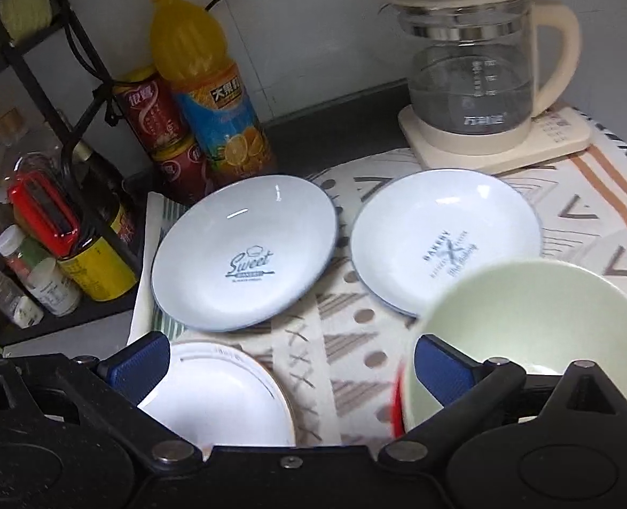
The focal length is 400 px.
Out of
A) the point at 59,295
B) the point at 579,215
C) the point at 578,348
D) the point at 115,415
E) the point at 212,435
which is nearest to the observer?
the point at 115,415

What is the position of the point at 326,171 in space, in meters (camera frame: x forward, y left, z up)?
(0.465, -0.015, 0.099)

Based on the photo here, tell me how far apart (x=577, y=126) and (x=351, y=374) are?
38.0 cm

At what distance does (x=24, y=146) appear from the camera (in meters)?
0.293

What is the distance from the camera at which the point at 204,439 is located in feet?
0.933

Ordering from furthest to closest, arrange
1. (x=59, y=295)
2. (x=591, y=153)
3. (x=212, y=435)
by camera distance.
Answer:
(x=59, y=295)
(x=591, y=153)
(x=212, y=435)

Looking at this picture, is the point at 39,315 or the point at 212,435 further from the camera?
the point at 39,315

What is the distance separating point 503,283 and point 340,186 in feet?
0.873

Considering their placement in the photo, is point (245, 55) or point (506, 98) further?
point (245, 55)

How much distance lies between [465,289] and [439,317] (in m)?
0.023

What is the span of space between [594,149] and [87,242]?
22.48 inches

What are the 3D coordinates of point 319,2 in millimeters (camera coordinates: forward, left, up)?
(407, -11, 302)

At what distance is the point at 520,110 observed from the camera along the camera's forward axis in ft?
1.127

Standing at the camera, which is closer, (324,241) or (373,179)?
(324,241)

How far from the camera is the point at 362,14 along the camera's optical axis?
1.398ft

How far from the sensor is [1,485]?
0.037 meters

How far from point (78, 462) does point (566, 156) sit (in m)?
0.489

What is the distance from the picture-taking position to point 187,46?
34.2 cm

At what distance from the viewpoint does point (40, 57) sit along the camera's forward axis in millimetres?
357

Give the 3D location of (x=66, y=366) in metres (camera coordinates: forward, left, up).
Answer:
(0.077, 0.057, -0.027)

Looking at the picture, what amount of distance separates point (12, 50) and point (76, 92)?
184 mm

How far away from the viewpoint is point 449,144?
15.33 inches

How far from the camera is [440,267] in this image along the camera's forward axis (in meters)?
0.338
